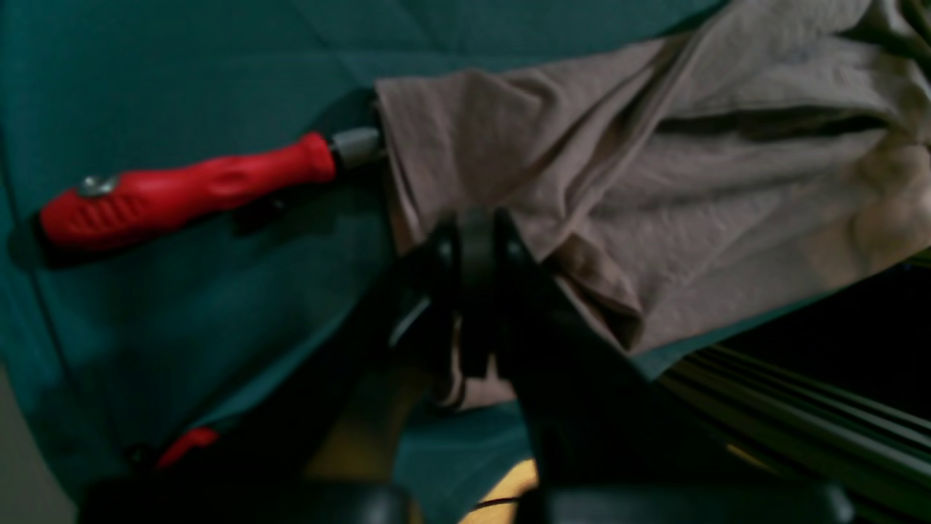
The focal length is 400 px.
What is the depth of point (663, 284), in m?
0.201
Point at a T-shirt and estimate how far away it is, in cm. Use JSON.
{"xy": [654, 188], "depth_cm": 19.7}
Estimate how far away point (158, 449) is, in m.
0.138
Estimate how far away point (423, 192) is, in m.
0.147
